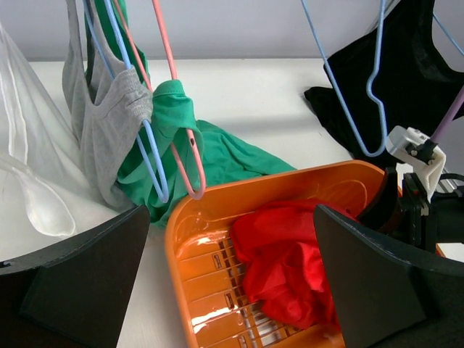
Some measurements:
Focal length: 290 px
Centring the grey garment at pixel <106, 117> horizontally in the photo means moving it to the right.
The correct sideways move for the gripper to avoid the basket at pixel <220, 318> is to the right.
Side of the red fabric at pixel <274, 241> the gripper is on (as seen in the image): left
Vertical direction of the grey garment at pixel <106, 117> from the red fabric at pixel <274, 241> in the frame: up
the depth move for the basket at pixel <220, 318> to reach the grey garment at pixel <106, 117>, relative to the camera, is closer
With the red fabric at pixel <274, 241> as reference, camera depth of the grey garment at pixel <106, 117>: closer.
